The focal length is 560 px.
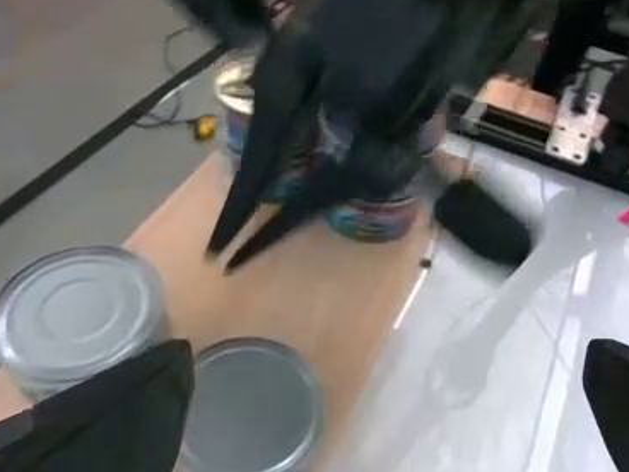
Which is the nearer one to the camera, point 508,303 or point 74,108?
point 508,303

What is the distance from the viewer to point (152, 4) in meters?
2.778

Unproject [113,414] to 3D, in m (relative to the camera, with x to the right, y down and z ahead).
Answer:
(-0.028, 0.025, 0.077)

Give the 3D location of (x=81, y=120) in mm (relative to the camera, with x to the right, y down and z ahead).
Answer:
(-871, -429, 2135)

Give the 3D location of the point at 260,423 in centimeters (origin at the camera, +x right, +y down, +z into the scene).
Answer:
(-2.7, 9.4, 27.4)

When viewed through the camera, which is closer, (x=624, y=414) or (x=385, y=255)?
(x=624, y=414)

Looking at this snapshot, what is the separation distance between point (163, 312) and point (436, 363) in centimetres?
30.6

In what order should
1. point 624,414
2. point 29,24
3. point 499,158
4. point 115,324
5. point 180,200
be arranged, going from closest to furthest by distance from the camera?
point 624,414 → point 115,324 → point 180,200 → point 499,158 → point 29,24

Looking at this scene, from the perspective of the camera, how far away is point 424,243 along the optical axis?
424mm

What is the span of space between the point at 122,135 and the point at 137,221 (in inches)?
18.33

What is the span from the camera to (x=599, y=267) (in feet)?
2.020

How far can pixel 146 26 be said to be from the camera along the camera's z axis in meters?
2.639

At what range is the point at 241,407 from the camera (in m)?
0.278

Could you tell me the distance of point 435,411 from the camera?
0.483 metres

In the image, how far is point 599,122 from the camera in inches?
31.00

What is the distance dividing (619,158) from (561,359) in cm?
31.5

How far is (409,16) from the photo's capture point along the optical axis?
0.161 meters

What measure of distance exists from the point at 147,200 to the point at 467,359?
152.4 cm

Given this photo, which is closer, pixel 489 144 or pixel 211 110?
pixel 489 144

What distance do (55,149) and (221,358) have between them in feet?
6.418

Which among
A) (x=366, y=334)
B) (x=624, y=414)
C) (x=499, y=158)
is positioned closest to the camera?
(x=624, y=414)

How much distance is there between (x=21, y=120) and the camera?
210.5 centimetres

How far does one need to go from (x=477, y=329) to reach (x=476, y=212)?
36.8 cm
